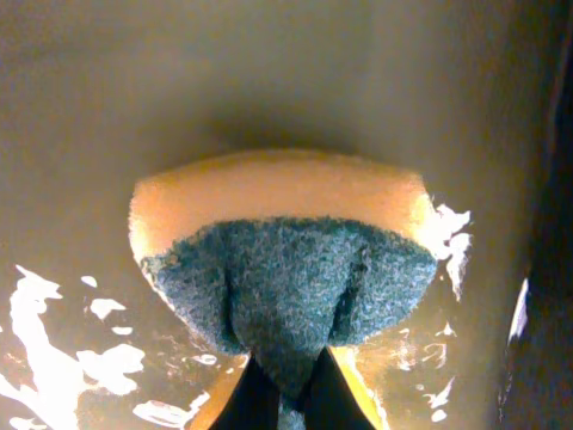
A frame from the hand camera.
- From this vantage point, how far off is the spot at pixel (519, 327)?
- 3.5 in
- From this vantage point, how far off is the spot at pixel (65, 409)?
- 4.2 in
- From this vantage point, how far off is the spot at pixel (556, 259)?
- 3.0 in
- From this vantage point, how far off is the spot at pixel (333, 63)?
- 2.8 in
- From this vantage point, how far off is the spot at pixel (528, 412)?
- 3.5 in
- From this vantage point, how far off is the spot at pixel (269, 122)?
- 3.0 in
